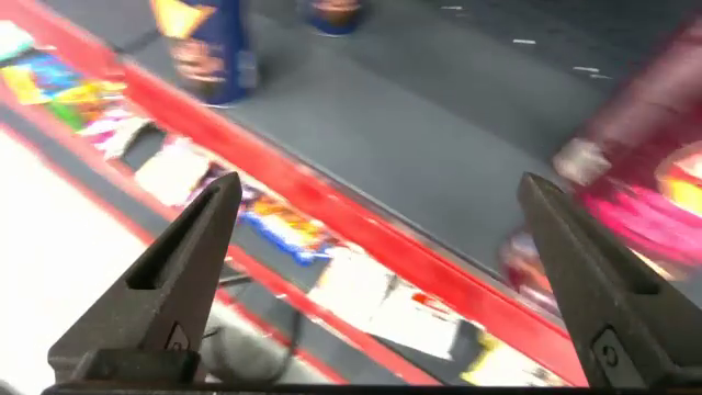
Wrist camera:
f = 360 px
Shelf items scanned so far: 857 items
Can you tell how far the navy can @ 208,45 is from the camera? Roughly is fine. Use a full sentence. The range from the camera to the navy can @ 208,45 is 0.27 m.
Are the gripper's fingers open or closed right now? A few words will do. The gripper is open.
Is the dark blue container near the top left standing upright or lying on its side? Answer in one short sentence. It is standing upright.
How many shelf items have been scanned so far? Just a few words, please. 857 items
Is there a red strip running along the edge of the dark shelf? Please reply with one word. Yes
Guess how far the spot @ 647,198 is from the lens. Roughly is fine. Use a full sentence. The spot @ 647,198 has a depth from the camera of 0.16 m.
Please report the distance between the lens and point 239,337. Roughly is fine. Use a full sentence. The camera depth at point 239,337 is 1.06 m.
